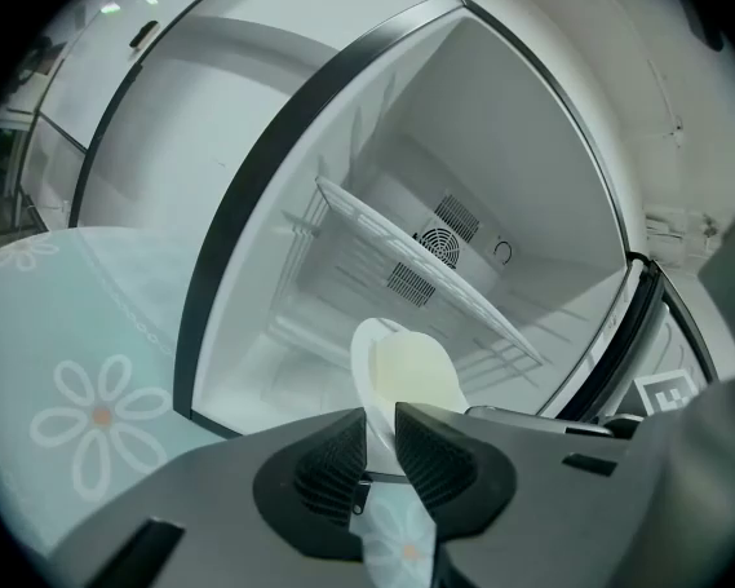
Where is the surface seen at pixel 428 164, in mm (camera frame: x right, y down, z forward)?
(96, -215, 283)

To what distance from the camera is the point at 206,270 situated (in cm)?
10.4

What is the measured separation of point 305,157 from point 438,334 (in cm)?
35.9

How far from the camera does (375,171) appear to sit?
27.8 cm

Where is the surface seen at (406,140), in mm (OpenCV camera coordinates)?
(56, -246, 264)

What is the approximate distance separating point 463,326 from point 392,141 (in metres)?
0.358

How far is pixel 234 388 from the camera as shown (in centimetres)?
17.4

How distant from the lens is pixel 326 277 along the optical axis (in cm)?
31.7

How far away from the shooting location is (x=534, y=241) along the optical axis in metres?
0.282

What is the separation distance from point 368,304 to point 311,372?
14.6 cm

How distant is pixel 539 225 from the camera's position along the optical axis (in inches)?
9.60

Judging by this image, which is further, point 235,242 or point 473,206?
point 473,206

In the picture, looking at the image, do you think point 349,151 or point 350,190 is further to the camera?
point 350,190

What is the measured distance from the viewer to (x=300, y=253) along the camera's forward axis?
0.239 m

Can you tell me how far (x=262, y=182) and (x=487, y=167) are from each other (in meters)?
0.290

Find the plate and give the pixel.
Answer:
[363,356]

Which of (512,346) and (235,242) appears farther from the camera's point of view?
(512,346)

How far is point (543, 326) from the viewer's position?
237 millimetres
